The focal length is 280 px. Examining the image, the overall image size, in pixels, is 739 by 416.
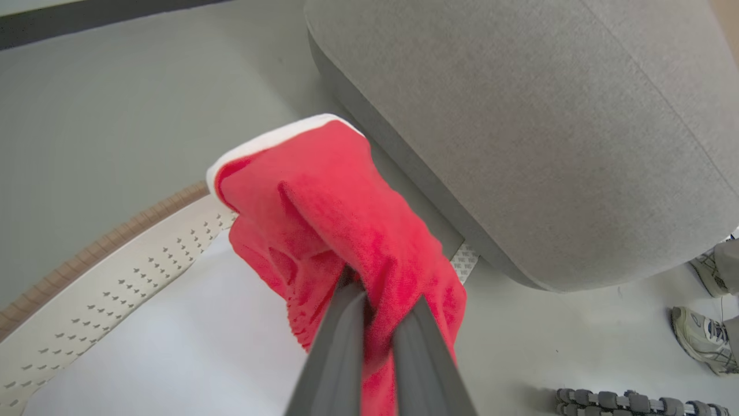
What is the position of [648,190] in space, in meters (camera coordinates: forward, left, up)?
(0.253, -0.261, 0.029)

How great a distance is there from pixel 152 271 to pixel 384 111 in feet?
1.043

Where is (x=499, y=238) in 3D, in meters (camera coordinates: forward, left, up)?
(0.386, -0.179, -0.023)

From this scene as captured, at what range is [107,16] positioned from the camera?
37.2 centimetres

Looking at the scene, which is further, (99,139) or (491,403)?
(491,403)

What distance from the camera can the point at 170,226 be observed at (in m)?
0.217

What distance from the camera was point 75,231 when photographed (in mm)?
290

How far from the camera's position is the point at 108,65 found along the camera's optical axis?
0.365 meters

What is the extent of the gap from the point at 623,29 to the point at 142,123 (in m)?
0.535

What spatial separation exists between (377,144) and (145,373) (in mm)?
424

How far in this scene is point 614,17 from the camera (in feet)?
0.740

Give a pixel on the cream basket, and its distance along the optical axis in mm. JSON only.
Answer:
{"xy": [115, 253], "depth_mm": 188}

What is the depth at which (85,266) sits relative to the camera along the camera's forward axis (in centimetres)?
17.4

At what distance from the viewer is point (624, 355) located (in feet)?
1.898

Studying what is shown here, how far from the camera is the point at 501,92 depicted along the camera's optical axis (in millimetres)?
276

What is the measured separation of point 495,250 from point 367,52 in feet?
1.060

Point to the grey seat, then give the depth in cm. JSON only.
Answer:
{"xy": [519, 133], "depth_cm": 28.7}

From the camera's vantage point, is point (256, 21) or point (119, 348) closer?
point (119, 348)

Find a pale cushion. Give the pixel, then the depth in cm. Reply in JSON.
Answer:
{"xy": [172, 341], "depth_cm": 24.9}

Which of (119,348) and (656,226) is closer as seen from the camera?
(119,348)
